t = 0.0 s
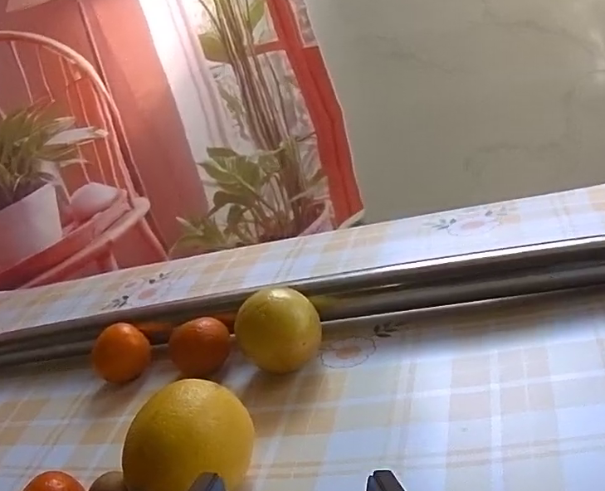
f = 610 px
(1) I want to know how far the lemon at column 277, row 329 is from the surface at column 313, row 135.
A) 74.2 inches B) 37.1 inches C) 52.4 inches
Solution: B) 37.1 inches
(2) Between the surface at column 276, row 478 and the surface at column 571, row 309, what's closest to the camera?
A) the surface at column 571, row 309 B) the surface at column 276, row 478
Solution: B) the surface at column 276, row 478
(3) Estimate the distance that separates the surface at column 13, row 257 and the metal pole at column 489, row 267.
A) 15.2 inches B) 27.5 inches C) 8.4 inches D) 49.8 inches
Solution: B) 27.5 inches
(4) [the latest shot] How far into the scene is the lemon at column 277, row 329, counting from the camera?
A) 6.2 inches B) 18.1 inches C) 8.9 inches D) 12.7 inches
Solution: D) 12.7 inches
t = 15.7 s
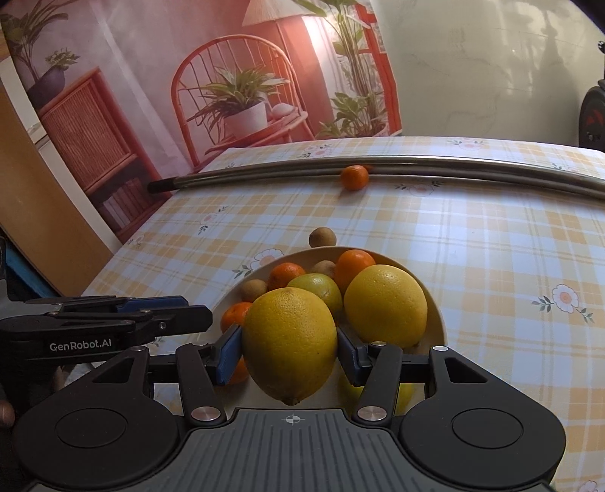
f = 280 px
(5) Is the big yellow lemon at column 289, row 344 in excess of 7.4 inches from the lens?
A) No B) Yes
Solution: A) No
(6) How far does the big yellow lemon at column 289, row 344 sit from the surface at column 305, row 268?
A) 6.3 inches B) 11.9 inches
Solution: A) 6.3 inches
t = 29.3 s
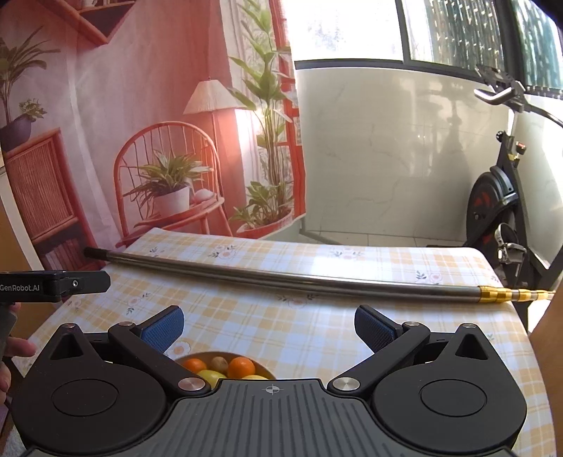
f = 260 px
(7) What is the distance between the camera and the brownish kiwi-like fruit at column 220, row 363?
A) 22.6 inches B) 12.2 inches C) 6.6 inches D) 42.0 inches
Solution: B) 12.2 inches
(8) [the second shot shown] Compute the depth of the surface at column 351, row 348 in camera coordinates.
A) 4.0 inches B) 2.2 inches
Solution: A) 4.0 inches
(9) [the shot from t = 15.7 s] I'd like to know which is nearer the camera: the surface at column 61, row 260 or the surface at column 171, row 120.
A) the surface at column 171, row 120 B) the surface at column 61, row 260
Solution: A) the surface at column 171, row 120
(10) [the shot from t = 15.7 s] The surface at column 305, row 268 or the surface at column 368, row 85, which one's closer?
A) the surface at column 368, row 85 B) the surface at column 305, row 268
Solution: B) the surface at column 305, row 268
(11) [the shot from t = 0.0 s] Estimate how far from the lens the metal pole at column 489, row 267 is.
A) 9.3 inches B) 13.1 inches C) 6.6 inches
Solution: B) 13.1 inches
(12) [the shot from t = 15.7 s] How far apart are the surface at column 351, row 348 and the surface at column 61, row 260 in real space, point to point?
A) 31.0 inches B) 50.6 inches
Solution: B) 50.6 inches
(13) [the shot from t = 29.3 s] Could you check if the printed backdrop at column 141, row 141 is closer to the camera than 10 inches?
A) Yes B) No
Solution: B) No
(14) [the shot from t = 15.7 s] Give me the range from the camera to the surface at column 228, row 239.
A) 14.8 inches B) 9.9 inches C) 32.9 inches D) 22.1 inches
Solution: A) 14.8 inches
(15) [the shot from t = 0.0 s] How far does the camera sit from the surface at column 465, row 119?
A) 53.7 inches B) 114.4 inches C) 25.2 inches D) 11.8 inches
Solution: A) 53.7 inches
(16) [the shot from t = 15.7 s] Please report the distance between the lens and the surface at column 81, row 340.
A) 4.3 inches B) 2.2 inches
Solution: A) 4.3 inches
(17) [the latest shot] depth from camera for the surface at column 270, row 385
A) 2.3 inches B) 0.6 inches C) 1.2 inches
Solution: A) 2.3 inches
